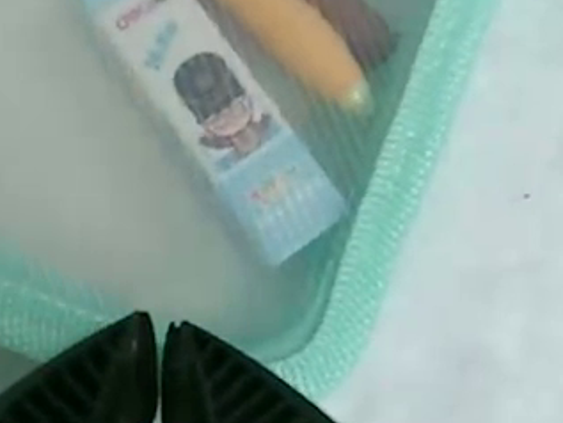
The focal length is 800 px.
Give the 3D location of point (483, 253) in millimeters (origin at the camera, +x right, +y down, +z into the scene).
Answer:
(40, 8, 162)

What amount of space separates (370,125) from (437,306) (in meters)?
0.038

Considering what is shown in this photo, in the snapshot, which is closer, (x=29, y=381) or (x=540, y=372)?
(x=29, y=381)

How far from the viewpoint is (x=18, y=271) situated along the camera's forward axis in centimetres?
14.7

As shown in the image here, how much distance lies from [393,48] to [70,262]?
75 mm

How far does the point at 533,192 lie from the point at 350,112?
0.134ft

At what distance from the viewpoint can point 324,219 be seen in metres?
0.145

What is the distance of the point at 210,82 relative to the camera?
14.6 cm

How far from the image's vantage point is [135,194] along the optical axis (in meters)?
0.153

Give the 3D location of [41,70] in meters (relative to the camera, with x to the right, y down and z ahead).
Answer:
(-0.047, -0.028, 0.155)

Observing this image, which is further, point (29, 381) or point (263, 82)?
point (263, 82)

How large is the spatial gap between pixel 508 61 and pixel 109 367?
0.104 m

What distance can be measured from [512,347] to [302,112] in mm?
61

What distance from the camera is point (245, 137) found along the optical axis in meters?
0.145

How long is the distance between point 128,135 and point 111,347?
0.049 m

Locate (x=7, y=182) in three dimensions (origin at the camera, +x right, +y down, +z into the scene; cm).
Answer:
(-5.2, -0.6, 14.9)

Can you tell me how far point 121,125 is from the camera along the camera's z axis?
155 millimetres

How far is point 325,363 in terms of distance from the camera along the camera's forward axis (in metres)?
0.139

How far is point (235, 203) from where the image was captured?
0.143 m

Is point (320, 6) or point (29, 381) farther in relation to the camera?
point (320, 6)

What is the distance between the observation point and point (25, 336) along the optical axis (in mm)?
134
